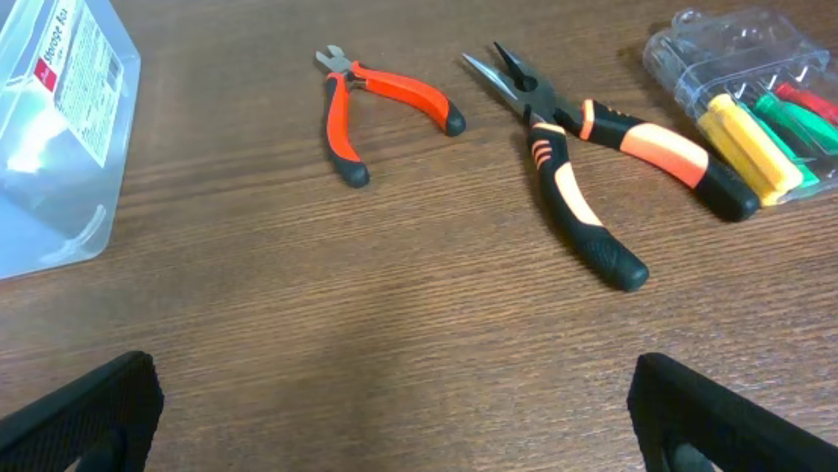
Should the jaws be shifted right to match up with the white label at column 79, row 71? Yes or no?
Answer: no
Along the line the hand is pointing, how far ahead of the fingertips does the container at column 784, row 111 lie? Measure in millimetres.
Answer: Approx. 158 mm.
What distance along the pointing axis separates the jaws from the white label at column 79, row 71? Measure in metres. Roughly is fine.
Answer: The white label at column 79, row 71: 0.18 m.
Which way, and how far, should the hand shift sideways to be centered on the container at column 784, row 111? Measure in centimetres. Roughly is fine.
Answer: About 19 cm right.
